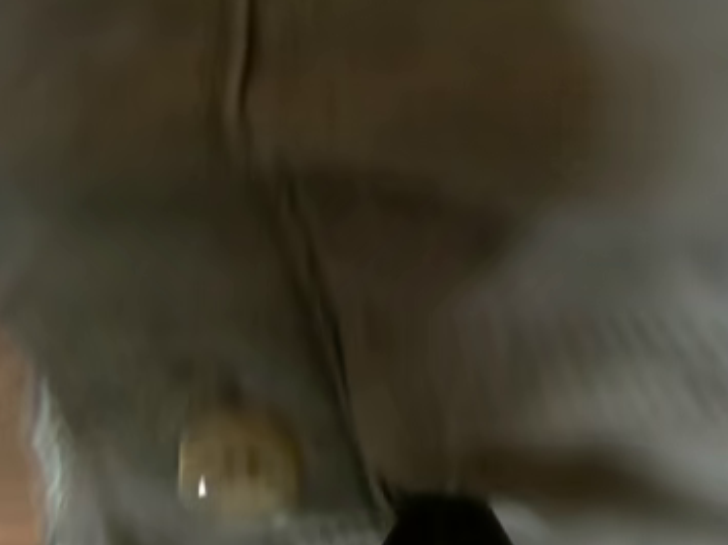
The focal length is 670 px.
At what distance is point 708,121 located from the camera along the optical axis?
0.245 feet

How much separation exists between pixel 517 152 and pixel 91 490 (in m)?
0.083

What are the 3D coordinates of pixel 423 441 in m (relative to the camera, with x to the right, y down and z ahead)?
(0.009, 0.025, 0.097)

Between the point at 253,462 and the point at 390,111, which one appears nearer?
the point at 390,111

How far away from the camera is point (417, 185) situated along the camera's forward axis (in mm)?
82

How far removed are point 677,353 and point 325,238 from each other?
0.050 metres

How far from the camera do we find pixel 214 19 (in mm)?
78

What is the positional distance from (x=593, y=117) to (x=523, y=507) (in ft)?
0.194

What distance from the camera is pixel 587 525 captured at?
99 millimetres

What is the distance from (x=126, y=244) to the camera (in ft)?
0.301

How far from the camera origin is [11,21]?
0.081 metres

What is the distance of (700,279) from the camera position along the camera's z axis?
8.2 cm

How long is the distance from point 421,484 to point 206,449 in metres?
0.033

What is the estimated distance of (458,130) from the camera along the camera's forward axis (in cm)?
7.9

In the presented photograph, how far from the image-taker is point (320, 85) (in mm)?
80

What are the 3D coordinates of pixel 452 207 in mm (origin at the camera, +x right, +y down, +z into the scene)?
(11, -8, 83)

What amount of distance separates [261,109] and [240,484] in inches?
2.23

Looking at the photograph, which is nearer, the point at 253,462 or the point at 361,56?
the point at 361,56

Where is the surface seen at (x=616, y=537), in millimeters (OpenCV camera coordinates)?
(39, 42, 99)
